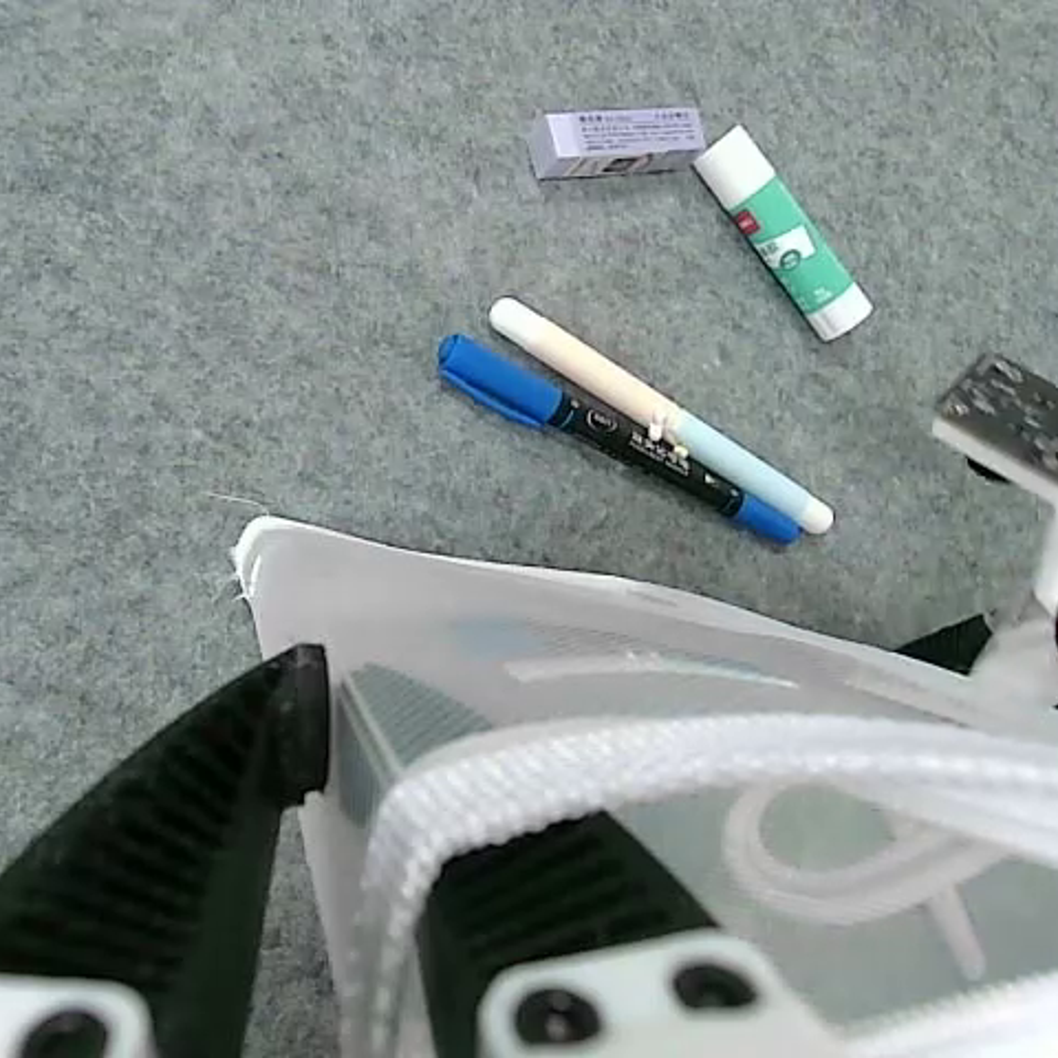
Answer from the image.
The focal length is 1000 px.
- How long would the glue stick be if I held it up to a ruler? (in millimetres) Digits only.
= 75
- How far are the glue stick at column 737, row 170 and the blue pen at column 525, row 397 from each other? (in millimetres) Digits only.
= 108
